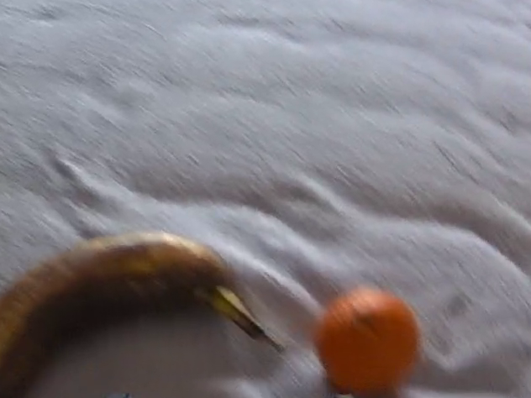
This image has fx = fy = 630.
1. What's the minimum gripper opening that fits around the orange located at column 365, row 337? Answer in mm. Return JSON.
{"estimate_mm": 46}
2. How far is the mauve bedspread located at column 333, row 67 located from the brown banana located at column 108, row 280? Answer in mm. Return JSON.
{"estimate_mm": 282}
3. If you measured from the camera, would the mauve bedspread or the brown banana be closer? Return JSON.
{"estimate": "brown banana"}
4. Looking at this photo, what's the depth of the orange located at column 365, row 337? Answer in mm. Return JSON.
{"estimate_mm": 260}
